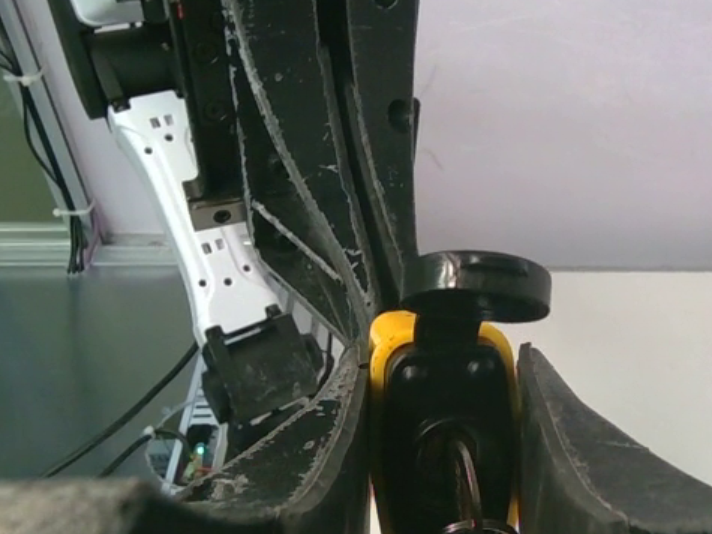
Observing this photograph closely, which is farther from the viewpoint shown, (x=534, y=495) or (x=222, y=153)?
(x=222, y=153)

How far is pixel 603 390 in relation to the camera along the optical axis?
0.631 m

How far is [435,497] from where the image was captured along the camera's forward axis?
11.3 cm

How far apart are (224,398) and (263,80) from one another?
37.0cm

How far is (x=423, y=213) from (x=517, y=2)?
0.276 meters

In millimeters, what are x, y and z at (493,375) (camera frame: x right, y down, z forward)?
(25, 20, 116)

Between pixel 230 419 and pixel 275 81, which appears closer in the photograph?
pixel 275 81

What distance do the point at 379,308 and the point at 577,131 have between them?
628 mm

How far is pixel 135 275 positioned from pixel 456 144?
401 mm

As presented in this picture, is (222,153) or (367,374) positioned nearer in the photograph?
(367,374)

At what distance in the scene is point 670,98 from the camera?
697 mm

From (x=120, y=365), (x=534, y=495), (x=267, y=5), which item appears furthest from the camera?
(x=120, y=365)

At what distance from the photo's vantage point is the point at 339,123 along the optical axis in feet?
0.593

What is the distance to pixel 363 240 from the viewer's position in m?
0.182

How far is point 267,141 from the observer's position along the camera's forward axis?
0.654 feet

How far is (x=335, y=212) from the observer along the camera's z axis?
17.9 cm

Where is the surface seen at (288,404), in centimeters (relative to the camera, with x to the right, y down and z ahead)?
(-5.0, 10.7, 51.6)

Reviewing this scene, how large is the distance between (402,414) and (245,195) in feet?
0.386

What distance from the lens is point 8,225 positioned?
2.822 ft

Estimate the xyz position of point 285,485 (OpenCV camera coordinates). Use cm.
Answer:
(-0.8, 2.5, 7.6)

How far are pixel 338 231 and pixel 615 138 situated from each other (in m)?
0.651

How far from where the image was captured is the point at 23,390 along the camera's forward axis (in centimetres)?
66.5

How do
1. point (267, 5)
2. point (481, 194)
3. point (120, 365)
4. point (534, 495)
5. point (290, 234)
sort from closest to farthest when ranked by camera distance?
1. point (534, 495)
2. point (267, 5)
3. point (290, 234)
4. point (120, 365)
5. point (481, 194)
